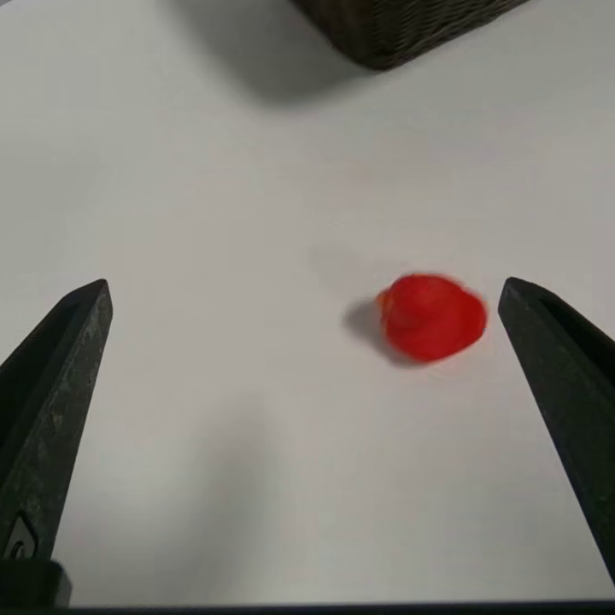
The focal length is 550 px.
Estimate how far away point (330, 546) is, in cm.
26.0
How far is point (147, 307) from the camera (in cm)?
32.5
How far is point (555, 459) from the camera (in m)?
0.259
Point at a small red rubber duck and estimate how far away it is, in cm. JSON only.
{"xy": [430, 317], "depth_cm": 26.5}
